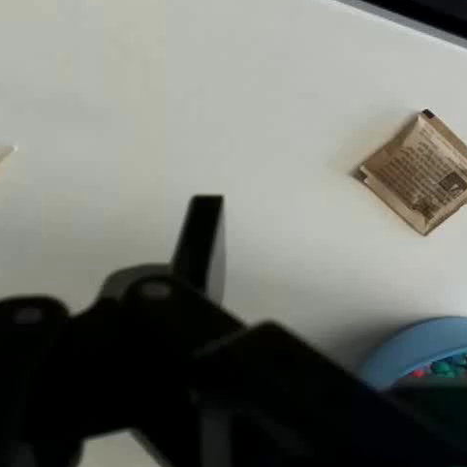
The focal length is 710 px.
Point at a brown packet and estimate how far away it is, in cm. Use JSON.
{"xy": [426, 173], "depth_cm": 37.1}
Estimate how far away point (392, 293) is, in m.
0.400
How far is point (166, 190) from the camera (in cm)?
36.6
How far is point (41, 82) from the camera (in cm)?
34.1
